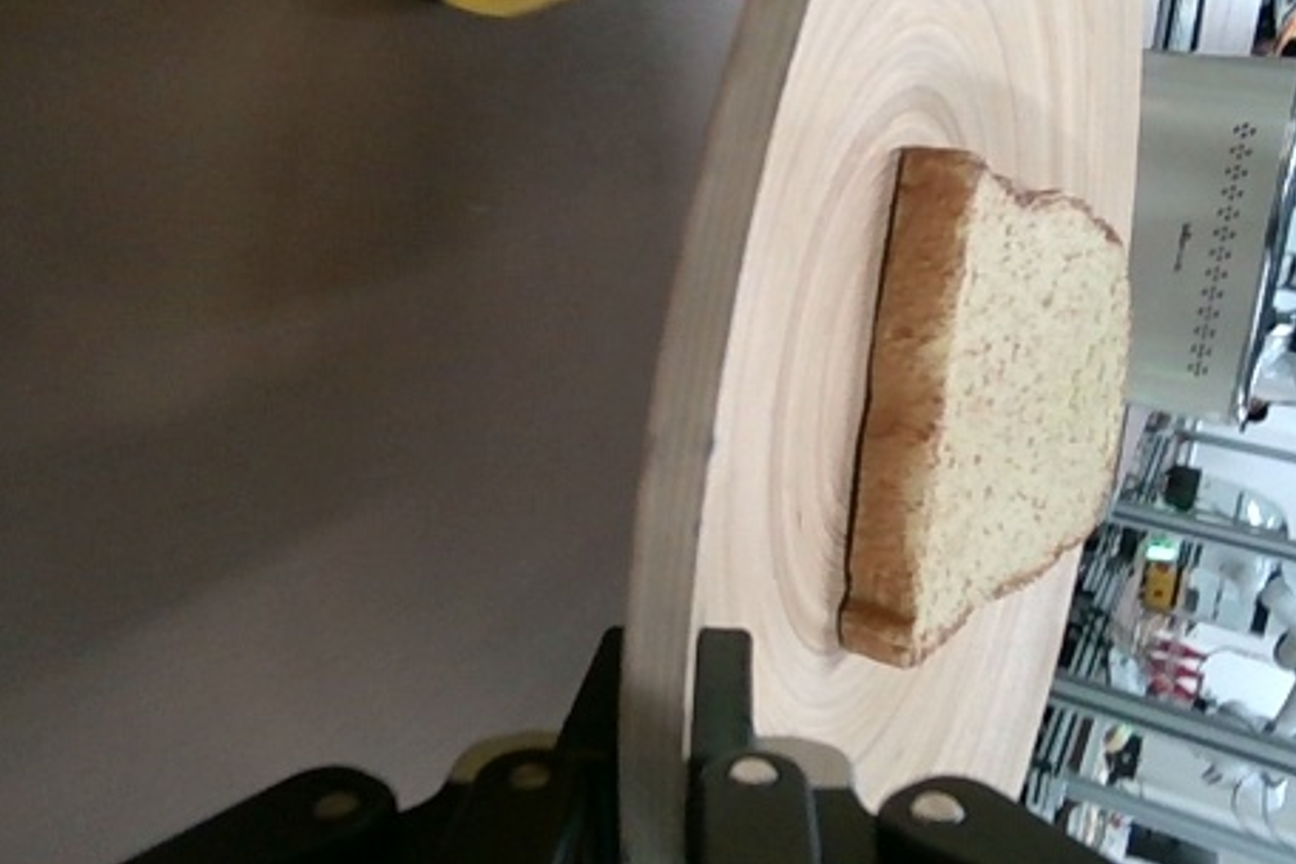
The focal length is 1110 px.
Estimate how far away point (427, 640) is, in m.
0.268
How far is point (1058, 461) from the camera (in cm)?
31.1
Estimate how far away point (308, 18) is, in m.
0.202
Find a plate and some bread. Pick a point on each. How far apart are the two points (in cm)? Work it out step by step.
Plate: at (959, 52), depth ~ 25.8 cm
Bread: at (993, 407), depth ~ 26.8 cm
Offset across the image ~ 8.5 cm
Depth offset = 26.8 - 25.8 = 1.0 cm
Distance = sqrt(offset across the image**2 + depth offset**2) = sqrt(8.5**2 + 1.0**2) = 8.6 cm
